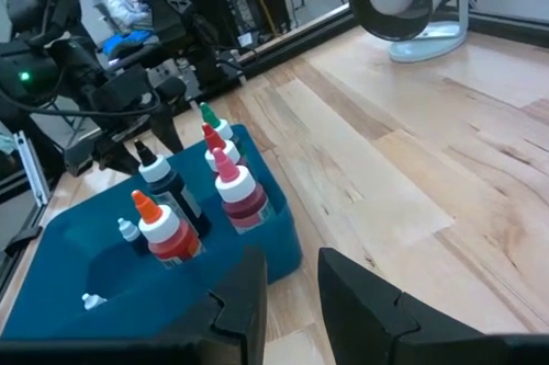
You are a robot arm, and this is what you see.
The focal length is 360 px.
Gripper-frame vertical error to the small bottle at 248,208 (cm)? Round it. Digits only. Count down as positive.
4
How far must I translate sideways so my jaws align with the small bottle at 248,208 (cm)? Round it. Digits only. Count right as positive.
-2
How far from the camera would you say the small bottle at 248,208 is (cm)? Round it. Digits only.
26
